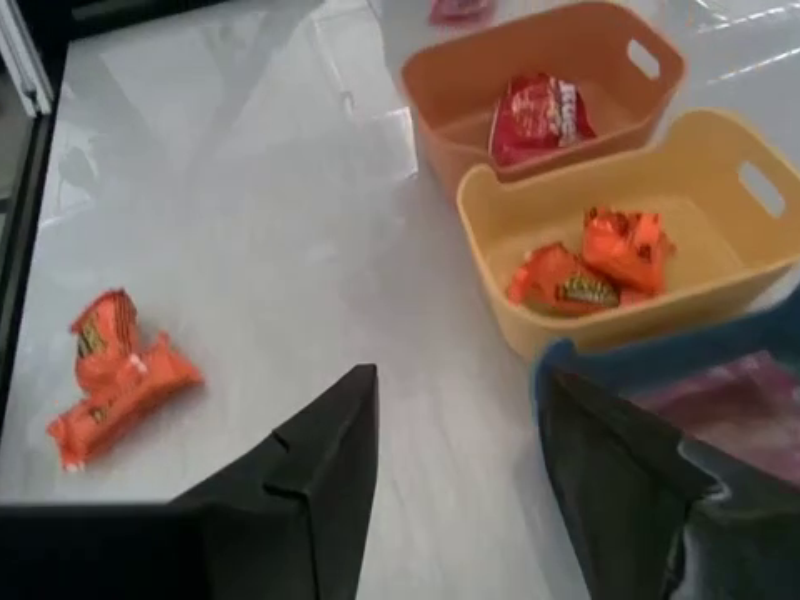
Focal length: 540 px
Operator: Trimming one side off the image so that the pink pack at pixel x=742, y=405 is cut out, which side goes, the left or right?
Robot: Right.
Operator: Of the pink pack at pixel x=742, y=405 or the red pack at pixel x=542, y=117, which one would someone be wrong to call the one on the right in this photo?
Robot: The red pack.
